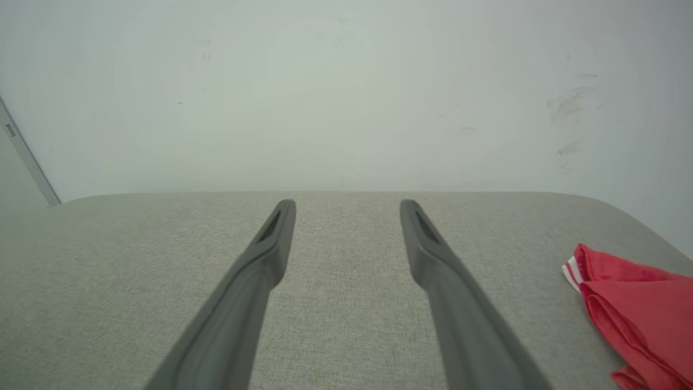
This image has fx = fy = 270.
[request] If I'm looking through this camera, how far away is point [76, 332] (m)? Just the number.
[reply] 0.234
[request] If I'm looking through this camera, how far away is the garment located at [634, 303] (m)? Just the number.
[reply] 0.190
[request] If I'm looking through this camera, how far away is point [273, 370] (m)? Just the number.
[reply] 0.195
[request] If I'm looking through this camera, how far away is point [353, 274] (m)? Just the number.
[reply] 0.276
